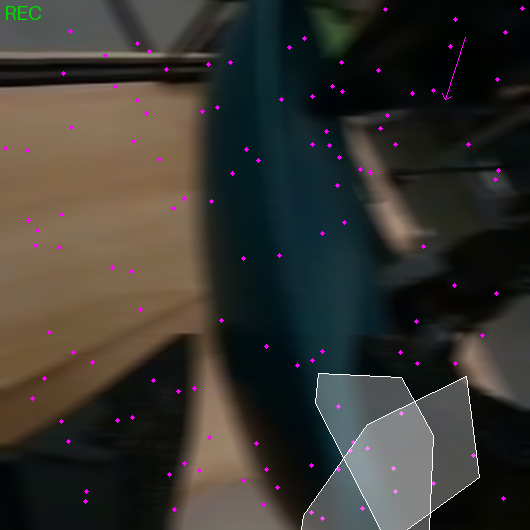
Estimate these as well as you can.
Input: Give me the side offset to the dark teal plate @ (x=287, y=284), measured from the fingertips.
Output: right: 0.1 cm
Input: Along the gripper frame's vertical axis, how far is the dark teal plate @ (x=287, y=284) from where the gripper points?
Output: up: 1.7 cm
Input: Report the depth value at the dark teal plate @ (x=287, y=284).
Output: 10.6 cm
